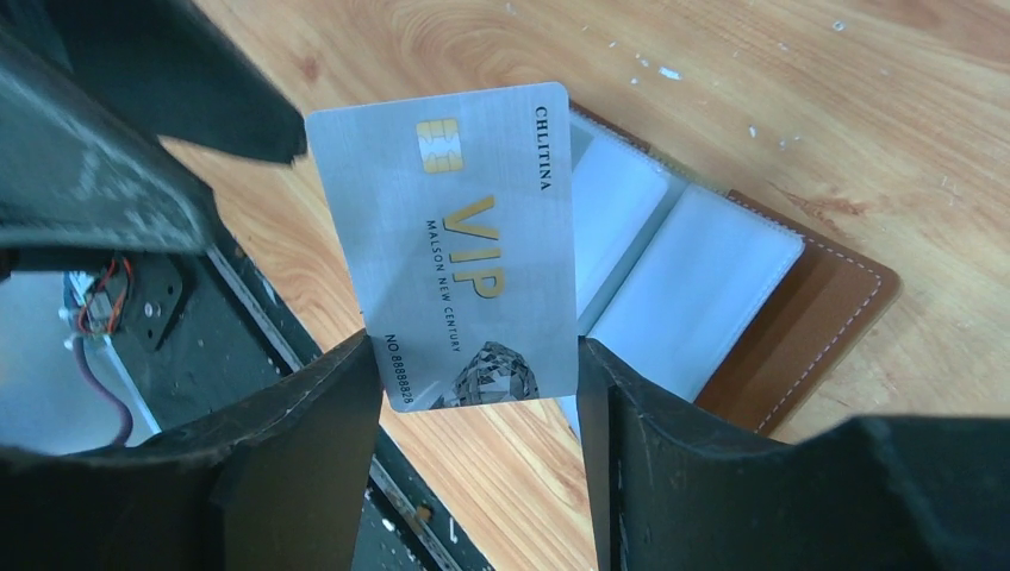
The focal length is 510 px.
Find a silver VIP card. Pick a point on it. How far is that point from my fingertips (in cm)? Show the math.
Where the fingertips would meet: at (479, 344), depth ~ 14.9 cm
Silver VIP card: at (447, 165), depth ~ 10.8 cm
Ahead = object depth - fingertip depth = 10.8 - 14.9 = -4.1 cm
Right of the fingertips ~ -0.5 cm
Down from the fingertips ~ -4.3 cm
Straight-line distance = sqrt(ahead**2 + right**2 + down**2) = sqrt((-4.1)**2 + (-0.5)**2 + (-4.3)**2) = 6.0 cm
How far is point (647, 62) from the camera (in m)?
0.196
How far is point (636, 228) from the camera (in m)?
0.187
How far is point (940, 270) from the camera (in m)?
0.155
